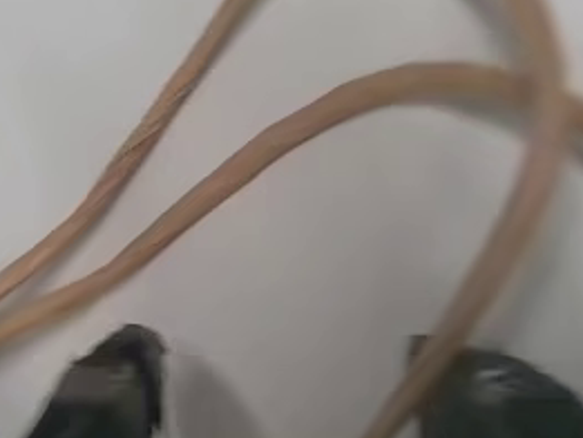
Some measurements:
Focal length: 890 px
Between the surface at (380,170) and the surface at (309,213), the distance is 10 mm.
The z-distance from the camera to the surface at (59,74) is 134 mm.
By my estimate, the surface at (208,126) is 121 mm from the camera.
By my estimate, the surface at (456,360) is 98 mm from the camera.
From the viewpoint of this photo, the surface at (309,213) is 112 mm away.
The estimated depth of the surface at (204,208) from the camera is 118 mm.
Relative to the camera, the surface at (380,170) sits at a depth of 109 mm.
The camera is separated from the surface at (257,226) by 114 mm.
